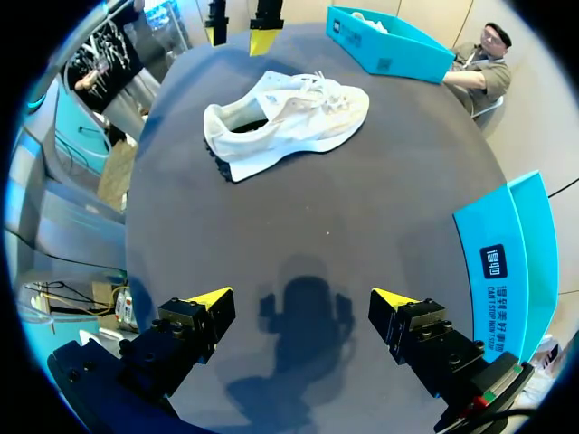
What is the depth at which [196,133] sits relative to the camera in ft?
1.067

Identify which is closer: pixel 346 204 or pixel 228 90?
pixel 346 204

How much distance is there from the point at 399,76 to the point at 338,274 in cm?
56.3

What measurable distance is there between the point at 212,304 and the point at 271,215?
20.0 centimetres

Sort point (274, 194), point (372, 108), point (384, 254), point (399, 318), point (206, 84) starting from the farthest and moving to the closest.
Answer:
point (206, 84), point (372, 108), point (274, 194), point (384, 254), point (399, 318)

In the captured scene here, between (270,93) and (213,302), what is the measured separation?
0.881 feet

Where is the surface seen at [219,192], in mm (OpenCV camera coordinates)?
(-136, -50, 289)

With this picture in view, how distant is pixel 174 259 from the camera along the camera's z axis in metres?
0.261

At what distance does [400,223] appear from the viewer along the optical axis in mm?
273

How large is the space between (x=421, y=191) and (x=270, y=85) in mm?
303

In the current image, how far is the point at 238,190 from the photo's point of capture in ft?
0.949

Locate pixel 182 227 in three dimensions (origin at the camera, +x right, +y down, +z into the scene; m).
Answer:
(-0.202, 0.008, 0.275)

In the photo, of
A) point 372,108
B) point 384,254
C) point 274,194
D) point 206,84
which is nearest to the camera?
point 384,254

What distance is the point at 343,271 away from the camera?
0.842ft

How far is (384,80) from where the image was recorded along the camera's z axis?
0.369m

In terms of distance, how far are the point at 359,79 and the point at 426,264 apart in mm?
449

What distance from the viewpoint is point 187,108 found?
1.150 feet

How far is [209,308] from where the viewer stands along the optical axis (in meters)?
0.081

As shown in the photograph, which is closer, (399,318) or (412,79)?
(399,318)

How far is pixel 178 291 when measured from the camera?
9.76 inches

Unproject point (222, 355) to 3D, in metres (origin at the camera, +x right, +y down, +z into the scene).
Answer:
(-0.125, 0.207, 0.223)

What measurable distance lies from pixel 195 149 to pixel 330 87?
0.273 meters

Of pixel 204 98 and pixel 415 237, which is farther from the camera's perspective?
pixel 204 98
